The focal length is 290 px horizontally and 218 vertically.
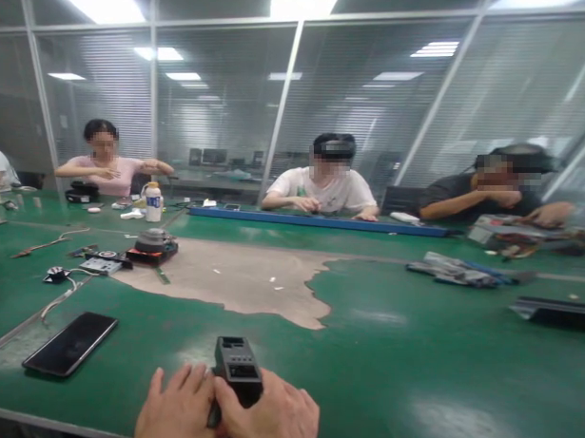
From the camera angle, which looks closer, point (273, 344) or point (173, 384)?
point (173, 384)

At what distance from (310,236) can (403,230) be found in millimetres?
414

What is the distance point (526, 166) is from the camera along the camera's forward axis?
222.1 cm

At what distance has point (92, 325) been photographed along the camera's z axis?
1.327ft

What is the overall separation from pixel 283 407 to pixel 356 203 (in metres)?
1.893

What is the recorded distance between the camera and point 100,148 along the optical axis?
1.734 m

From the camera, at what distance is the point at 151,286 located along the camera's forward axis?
2.002 ft

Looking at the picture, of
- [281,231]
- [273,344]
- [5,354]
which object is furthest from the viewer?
[281,231]

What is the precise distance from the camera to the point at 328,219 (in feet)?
5.289

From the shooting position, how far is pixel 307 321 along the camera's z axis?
1.981 ft

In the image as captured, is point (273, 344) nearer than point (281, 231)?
Yes

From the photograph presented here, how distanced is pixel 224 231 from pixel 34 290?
1037mm

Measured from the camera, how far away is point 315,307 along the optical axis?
26.96 inches

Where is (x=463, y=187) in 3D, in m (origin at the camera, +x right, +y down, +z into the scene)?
(0.948, -0.202, 2.320)

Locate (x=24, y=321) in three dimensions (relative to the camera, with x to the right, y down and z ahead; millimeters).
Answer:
(-459, 230, 373)

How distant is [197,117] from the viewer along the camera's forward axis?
25.457 ft

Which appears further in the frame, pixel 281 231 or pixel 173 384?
pixel 281 231

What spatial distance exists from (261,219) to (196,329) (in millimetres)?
1102

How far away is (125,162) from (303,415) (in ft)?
6.796

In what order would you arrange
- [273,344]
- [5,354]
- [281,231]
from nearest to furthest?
[5,354]
[273,344]
[281,231]

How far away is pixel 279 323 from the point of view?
1.873ft

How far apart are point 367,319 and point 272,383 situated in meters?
0.406

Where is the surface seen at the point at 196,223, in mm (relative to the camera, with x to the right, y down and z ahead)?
(-440, 14, 1382)
